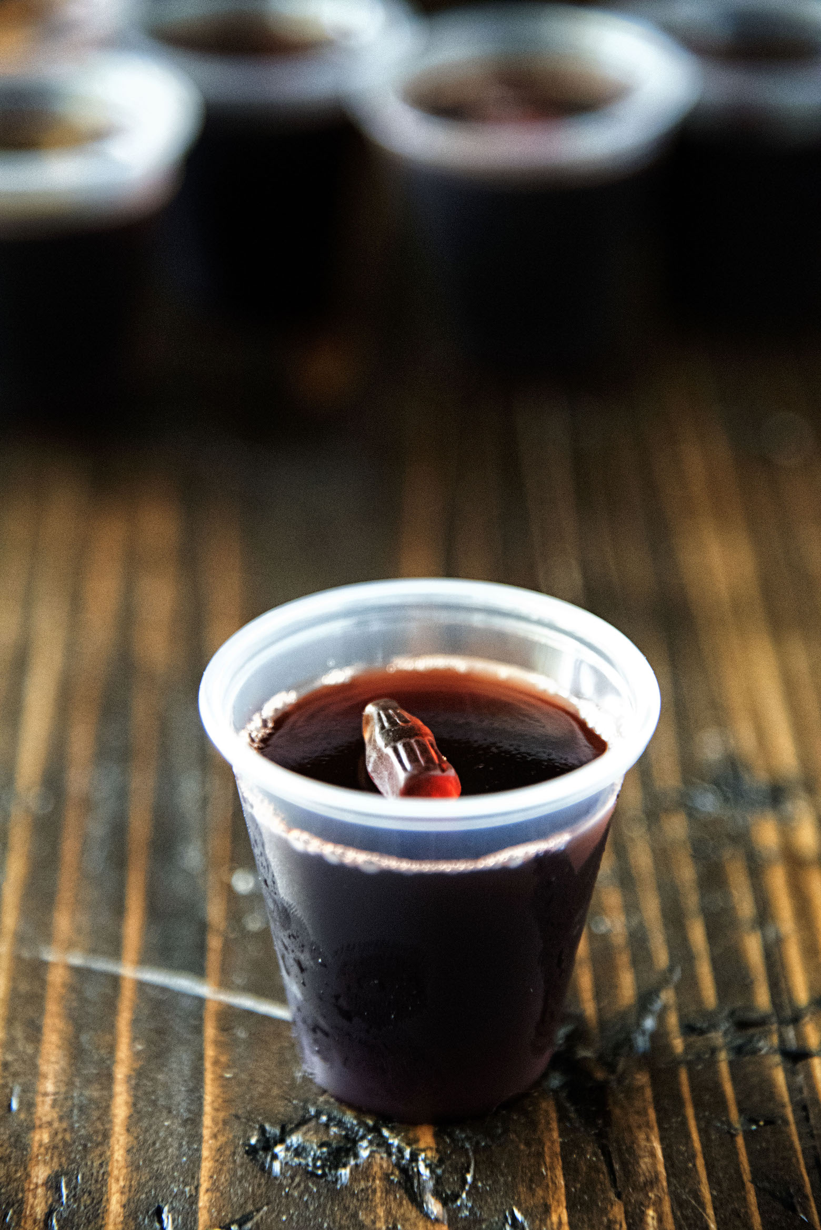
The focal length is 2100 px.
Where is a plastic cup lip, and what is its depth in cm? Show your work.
Pixel: (428, 811)
Edges: (199, 703), (657, 711)
Size in pixels = √((657 - 199)² + (711 - 703)²) = 458 px
Real size ≈ 6.2 cm
Distance = focal length · real size / size in pixels = 2100 · 6.2 / 458 = 28.4 cm
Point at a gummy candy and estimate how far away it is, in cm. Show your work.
Pixel: (404, 754)
Edges: (365, 706), (442, 797)
Size in pixels = √((442 - 365)² + (797 - 706)²) = 119 px
Real size ≈ 1.6 cm
Distance = focal length · real size / size in pixels = 2100 · 1.6 / 119 = 28.2 cm
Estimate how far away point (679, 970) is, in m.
0.333
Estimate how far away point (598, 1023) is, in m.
0.322
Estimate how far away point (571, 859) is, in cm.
28.4
